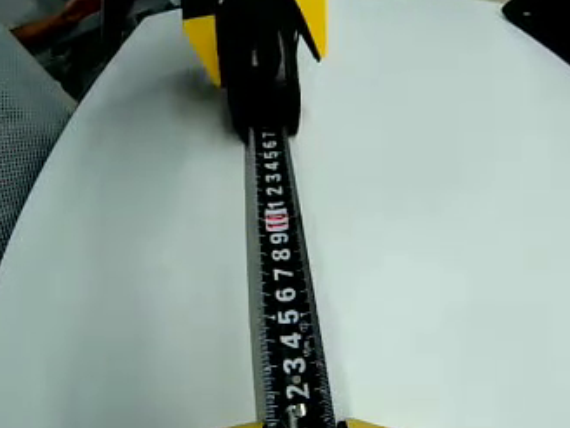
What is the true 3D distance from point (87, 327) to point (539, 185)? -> ~27.2 cm
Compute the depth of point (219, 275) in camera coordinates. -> ~16.8 cm
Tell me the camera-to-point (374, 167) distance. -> ~21.0 cm
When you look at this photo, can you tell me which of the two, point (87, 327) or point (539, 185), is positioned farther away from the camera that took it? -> point (539, 185)
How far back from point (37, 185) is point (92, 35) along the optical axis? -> ~77.5 cm
